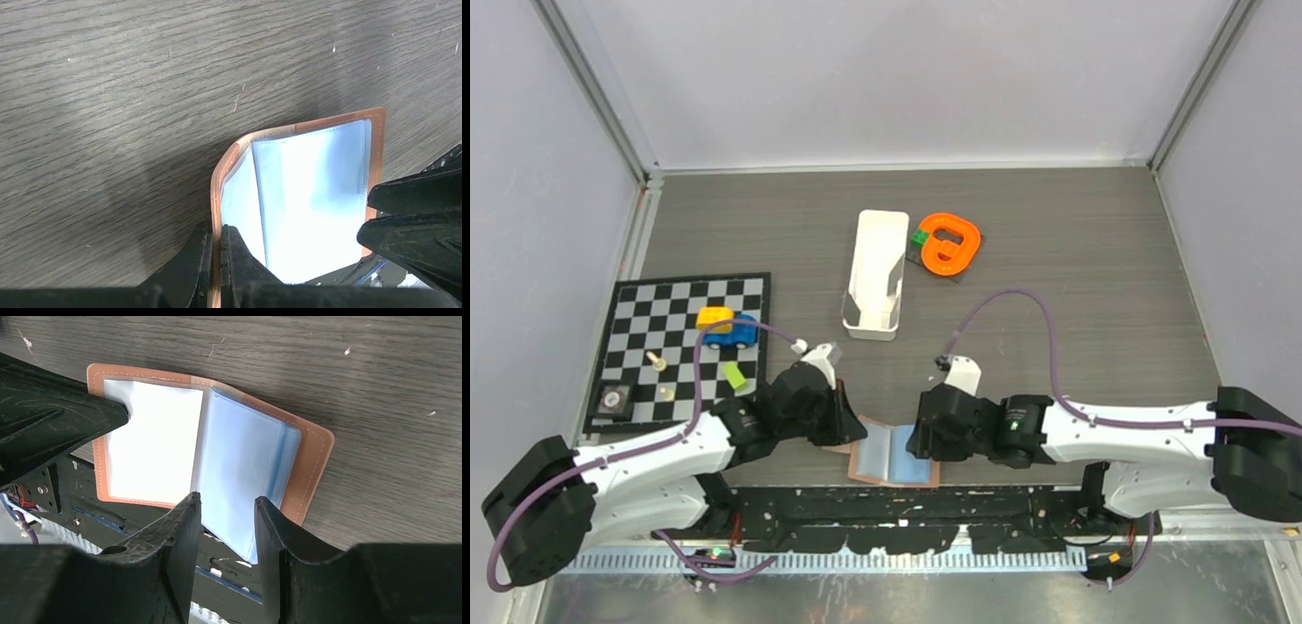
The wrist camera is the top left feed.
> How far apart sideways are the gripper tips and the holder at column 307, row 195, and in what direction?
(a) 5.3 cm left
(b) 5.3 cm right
(b) 5.3 cm right
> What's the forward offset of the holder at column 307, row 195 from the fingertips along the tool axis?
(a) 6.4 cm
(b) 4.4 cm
(b) 4.4 cm
